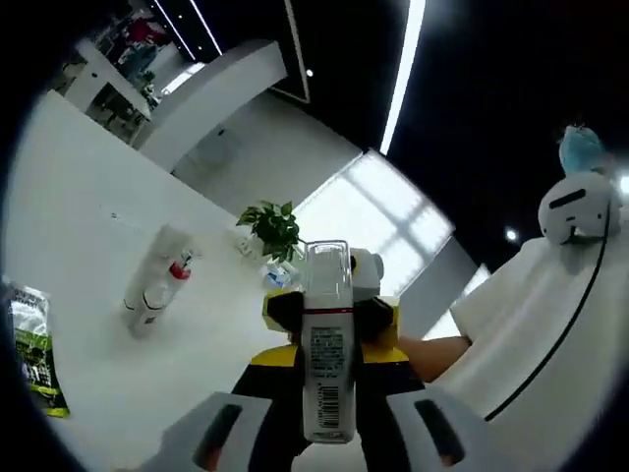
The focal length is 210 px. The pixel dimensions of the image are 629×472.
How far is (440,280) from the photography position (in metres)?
2.438

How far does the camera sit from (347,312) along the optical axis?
0.100m

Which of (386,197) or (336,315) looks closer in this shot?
(336,315)

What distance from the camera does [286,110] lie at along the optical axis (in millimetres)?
2900

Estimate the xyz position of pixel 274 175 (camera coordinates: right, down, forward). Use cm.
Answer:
(-68.4, -102.3, 269.9)

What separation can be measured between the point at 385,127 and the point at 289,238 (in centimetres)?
177.1

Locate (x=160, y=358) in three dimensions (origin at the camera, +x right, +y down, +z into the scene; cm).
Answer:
(-25.7, 17.2, 21.6)

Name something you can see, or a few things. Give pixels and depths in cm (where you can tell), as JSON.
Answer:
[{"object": "plant", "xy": [273, 228], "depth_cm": 106.1}, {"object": "white table", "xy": [79, 216]}, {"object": "packet", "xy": [31, 349]}, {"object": "bagged bottles", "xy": [158, 280], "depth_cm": 21.0}]

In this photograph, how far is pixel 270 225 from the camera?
1.039 meters

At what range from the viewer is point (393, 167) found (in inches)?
105.59

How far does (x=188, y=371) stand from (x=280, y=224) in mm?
888

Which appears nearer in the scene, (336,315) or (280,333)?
(336,315)

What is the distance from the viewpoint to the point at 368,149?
2725 millimetres

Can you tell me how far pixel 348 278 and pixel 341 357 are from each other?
0.041m

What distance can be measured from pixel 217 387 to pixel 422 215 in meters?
2.832

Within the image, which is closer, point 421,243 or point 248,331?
point 248,331

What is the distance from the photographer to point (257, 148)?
278.1cm

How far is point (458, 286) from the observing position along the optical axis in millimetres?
2413
